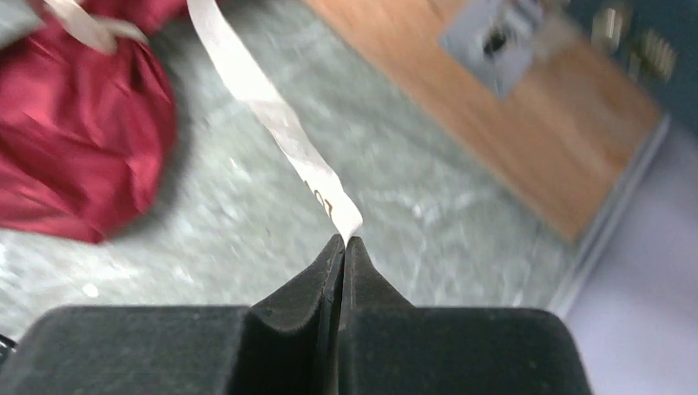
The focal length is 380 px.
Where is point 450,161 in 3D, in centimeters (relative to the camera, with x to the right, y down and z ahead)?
(11.4, -4.1, 42.0)

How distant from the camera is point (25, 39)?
1.035 ft

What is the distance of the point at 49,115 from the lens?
1.010ft

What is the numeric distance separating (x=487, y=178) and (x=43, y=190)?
41.5 centimetres

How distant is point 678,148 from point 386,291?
56.2 cm

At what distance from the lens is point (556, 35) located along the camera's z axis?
15.45 inches

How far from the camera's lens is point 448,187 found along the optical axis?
16.50 inches

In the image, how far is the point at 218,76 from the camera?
0.391m

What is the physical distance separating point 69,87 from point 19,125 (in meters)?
0.047

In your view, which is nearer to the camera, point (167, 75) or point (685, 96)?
point (685, 96)

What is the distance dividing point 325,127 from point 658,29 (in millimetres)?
312

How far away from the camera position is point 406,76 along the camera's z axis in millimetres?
407

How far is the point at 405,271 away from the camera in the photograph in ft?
1.343

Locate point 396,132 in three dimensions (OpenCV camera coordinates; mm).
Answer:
(52, -72, 413)

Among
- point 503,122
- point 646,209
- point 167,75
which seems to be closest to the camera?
point 167,75

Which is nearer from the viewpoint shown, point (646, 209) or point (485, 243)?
point (485, 243)

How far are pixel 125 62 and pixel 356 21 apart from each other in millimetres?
226

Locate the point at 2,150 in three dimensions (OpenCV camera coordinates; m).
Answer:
(-0.266, -0.036, 0.295)

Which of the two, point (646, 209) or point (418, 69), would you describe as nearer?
point (418, 69)

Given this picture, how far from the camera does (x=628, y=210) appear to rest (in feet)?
1.531

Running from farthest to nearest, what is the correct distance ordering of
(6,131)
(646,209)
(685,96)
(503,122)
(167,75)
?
(646,209), (503,122), (167,75), (6,131), (685,96)

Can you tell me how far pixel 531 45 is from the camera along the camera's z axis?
394 mm

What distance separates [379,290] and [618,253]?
1.615ft
